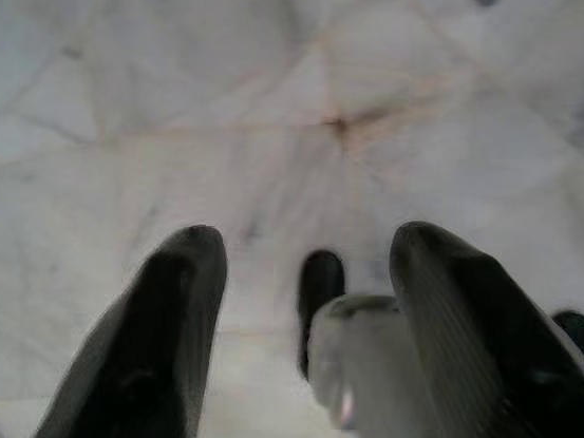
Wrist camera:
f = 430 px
Estimate depth: pixel 10,342. Report lengths in mm.
Answer:
691
depth of pixel 252,437
Report lengths in mm.
Answer:
653
In this picture, how far from the camera is pixel 260,321? Report lengths in mm.
Answer:
666
How far from the camera would you say pixel 391,156 is? Report lengths in mm.
Answer:
676
So how far away from us is pixel 261,319 in this picture? Report lengths in mm.
Answer:
666
Is pixel 15,354 less than 1500 mm from the camera? Reply YES or NO.
Answer:
YES
